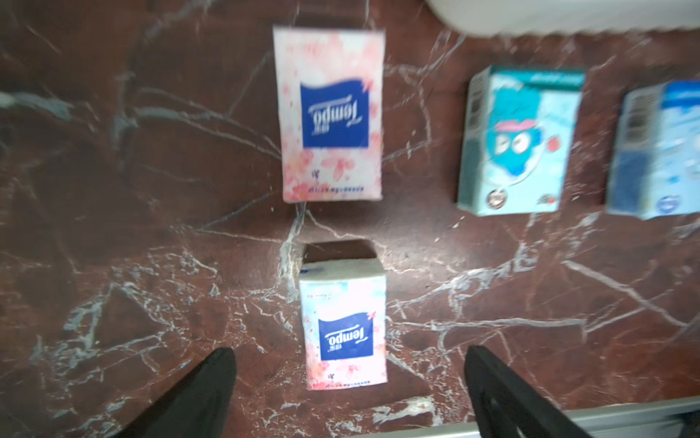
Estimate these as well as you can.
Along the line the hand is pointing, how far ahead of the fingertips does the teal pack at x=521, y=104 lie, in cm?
7.6 centimeters
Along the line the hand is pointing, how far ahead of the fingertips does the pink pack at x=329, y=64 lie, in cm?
6.8 centimeters
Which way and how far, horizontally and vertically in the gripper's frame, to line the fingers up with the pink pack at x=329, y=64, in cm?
left by 0.9 centimeters, up by 9.6 centimeters
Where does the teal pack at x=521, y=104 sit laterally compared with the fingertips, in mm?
right by 89 millimeters
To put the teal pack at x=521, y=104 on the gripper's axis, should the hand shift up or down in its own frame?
up
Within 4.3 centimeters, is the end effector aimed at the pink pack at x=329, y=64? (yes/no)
no
